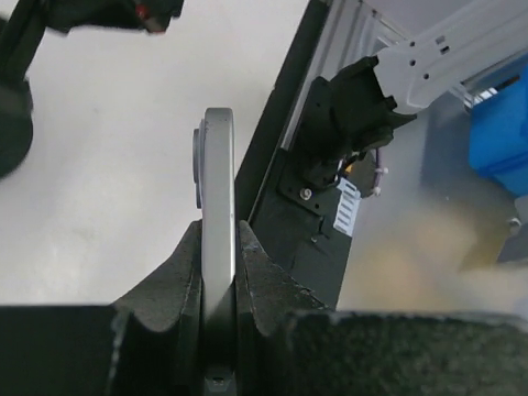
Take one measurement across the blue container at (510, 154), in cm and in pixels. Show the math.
Real size: about 19.1 cm
Edge pixels: (522, 73), (522, 195)
Apparent size = 195 - 73 = 122 px
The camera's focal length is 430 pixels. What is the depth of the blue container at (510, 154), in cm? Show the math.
Depth = focal length * real size / apparent size = 430 * 19.1 / 122 = 67.3 cm
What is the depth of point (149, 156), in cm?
45.9
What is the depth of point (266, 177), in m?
0.515
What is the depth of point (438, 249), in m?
0.598
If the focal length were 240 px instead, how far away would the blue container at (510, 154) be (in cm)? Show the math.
Depth = focal length * real size / apparent size = 240 * 19.1 / 122 = 37.6 cm
